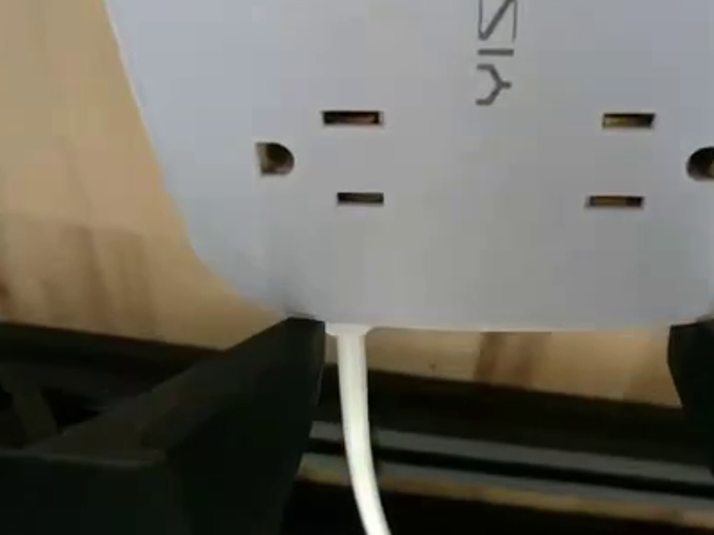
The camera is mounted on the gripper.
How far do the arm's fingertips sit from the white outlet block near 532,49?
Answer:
5.7 centimetres
